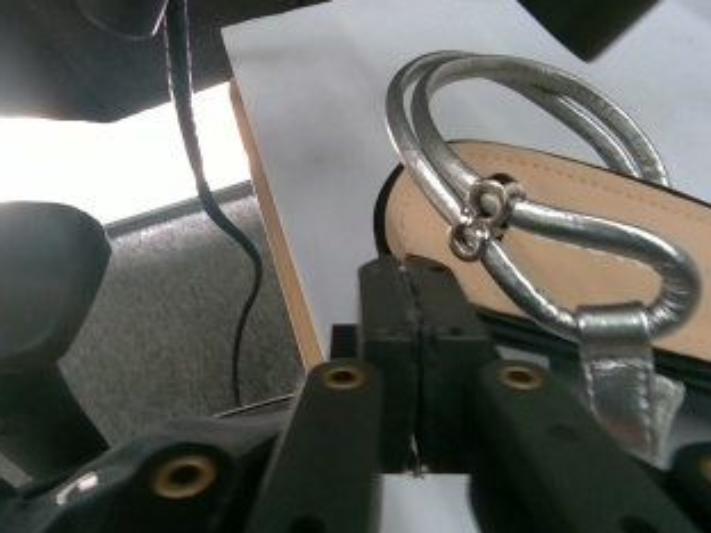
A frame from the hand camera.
### What's the range from the camera to the spot at (598, 294) (mm)?
95 mm

### In this picture, how far from the camera is the spot at (705, 28) (mm)?
233 mm

### Which is nearer to us in this shot, the spot at (550, 395) or the spot at (258, 135)?
the spot at (550, 395)

